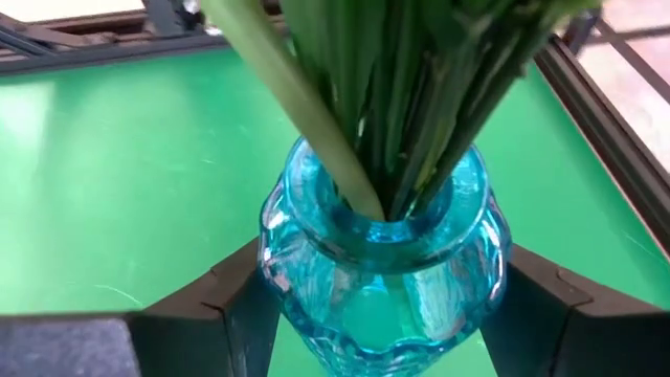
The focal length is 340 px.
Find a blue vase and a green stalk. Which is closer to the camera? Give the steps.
Blue vase: pixel (387, 288), depth: about 6.8 cm
Green stalk: pixel (238, 16), depth: about 4.4 cm
Compare the depths: 4.4 < 6.8
Closer: green stalk
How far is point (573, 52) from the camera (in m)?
0.336
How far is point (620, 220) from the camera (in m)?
0.239
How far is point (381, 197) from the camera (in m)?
0.067
